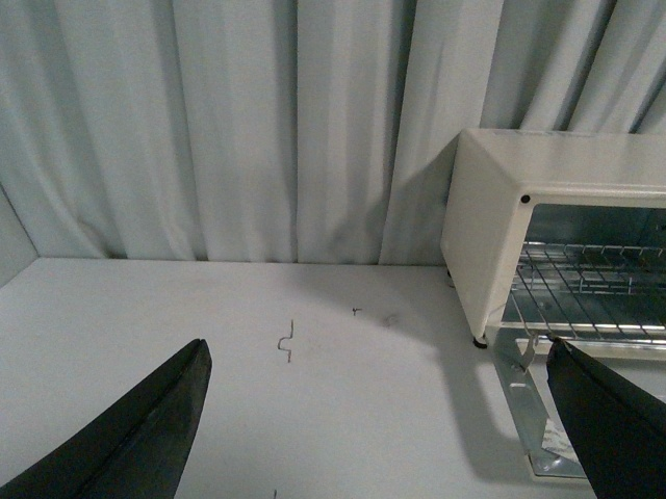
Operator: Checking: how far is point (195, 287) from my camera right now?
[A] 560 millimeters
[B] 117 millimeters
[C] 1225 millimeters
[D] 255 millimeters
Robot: A
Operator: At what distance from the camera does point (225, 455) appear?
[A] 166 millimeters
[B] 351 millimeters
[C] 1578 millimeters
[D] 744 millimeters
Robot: B
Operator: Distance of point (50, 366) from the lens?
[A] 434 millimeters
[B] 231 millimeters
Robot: A
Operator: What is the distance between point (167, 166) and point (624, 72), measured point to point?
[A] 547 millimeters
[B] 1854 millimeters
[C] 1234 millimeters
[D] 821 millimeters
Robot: A
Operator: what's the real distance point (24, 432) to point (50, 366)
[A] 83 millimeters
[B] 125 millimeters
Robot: A
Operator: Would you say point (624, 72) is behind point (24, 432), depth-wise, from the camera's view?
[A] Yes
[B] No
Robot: A
